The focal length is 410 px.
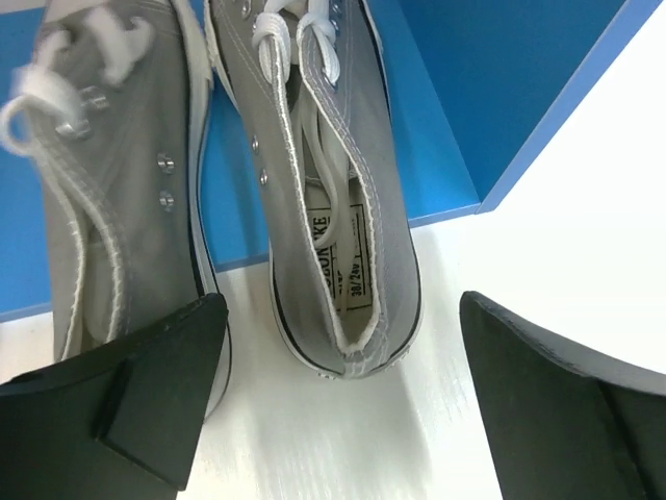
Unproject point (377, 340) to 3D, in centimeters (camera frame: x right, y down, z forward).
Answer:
(1.2, 2.8, 12.8)

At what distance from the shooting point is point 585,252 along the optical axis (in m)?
0.210

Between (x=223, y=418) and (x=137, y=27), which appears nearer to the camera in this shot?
(x=137, y=27)

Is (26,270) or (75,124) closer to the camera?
(75,124)

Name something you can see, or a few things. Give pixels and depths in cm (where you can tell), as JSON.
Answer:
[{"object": "blue shelf", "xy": [458, 94], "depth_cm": 20.5}, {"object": "grey shoes", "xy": [359, 198]}]

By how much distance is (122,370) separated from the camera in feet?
0.269

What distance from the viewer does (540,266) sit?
0.208m

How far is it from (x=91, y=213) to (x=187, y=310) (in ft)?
0.147

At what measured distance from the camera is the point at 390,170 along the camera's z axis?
6.25 inches

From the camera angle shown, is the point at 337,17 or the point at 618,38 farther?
the point at 337,17

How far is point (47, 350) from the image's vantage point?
0.637 ft

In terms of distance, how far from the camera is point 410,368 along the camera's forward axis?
19.1cm

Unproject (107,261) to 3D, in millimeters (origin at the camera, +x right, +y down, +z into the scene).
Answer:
(-73, 4, 128)

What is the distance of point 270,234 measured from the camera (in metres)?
0.158

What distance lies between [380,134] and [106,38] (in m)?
0.110

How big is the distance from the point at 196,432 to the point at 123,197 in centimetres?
7.9

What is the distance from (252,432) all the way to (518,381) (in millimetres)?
128

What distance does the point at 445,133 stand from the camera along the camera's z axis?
222 mm
